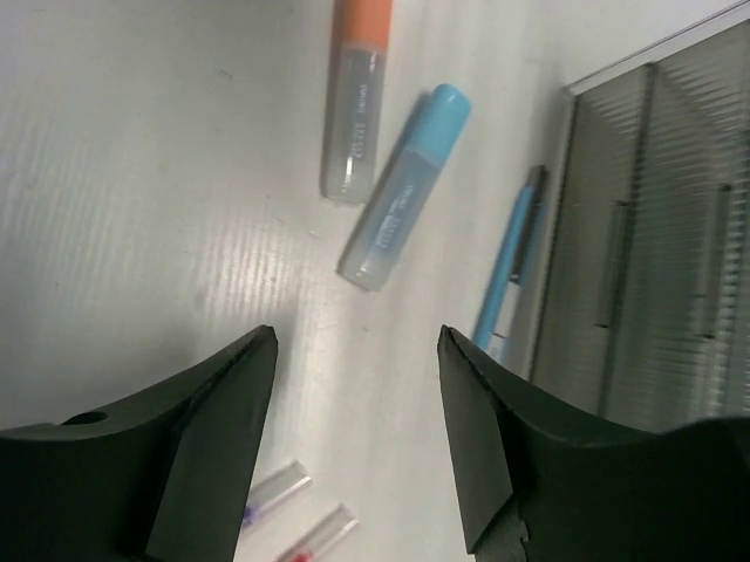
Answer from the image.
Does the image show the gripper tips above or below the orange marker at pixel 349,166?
below
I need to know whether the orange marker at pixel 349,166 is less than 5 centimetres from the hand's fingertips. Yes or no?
no
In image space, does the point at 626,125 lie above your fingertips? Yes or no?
yes
